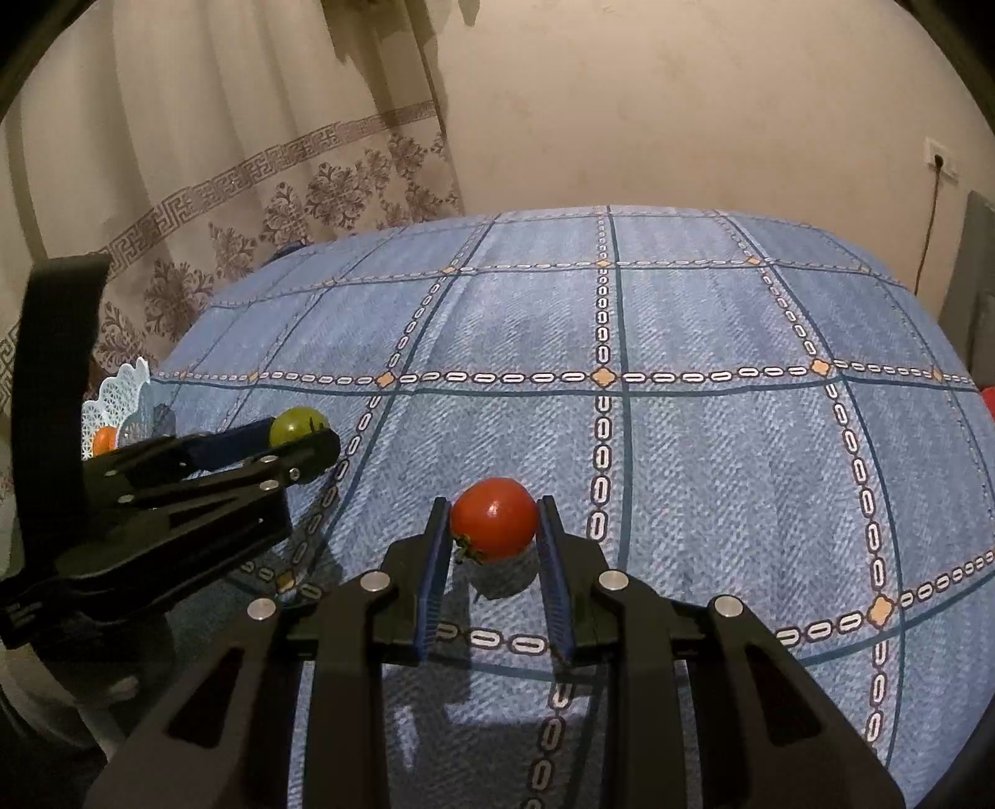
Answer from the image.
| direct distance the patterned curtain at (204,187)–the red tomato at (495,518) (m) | 0.650 |
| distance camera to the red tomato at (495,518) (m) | 0.107 |
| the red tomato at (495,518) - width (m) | 0.026 |
